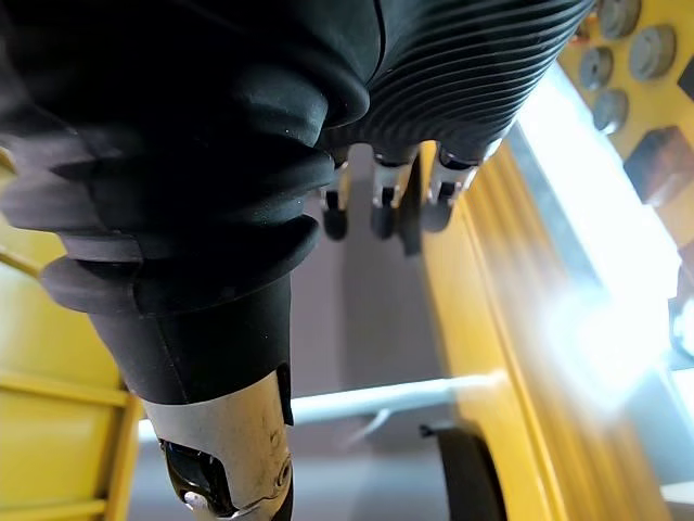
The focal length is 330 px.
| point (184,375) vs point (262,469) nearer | point (184,375) |
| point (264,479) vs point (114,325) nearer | point (114,325) |
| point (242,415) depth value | 8.0 cm |
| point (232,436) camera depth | 8.3 cm |
